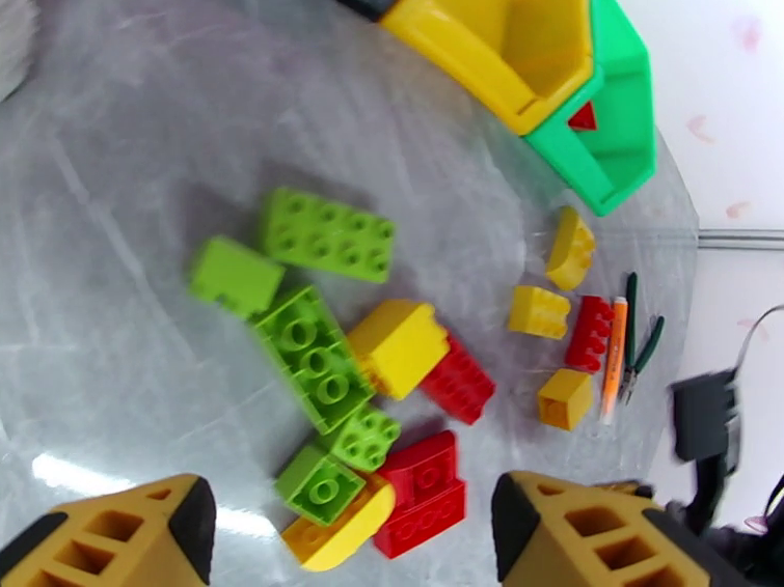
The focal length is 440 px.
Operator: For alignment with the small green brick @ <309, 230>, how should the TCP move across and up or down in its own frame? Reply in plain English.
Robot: Slide 2.2 centimeters left and 1.6 centimeters up.
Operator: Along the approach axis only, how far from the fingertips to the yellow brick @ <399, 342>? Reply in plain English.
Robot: Looks like 11.0 centimeters.
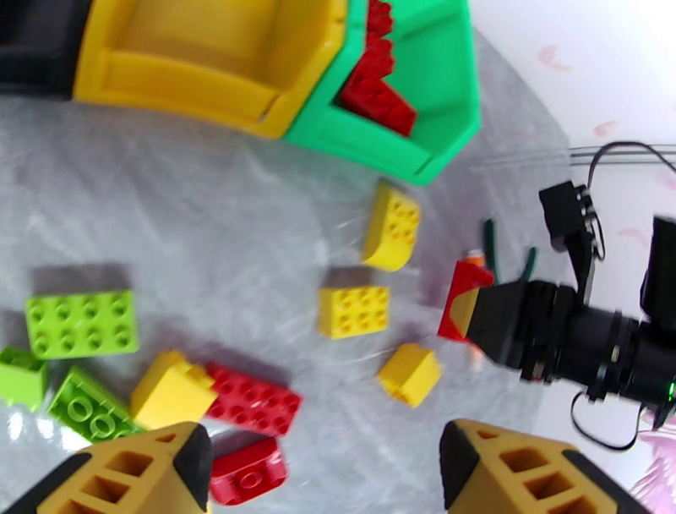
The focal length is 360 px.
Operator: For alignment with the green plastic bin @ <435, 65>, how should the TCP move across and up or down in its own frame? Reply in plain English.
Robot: Slide 8.4 centimeters right and 11.5 centimeters up.
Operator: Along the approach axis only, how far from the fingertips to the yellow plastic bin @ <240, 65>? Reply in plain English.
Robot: Looks like 17.5 centimeters.
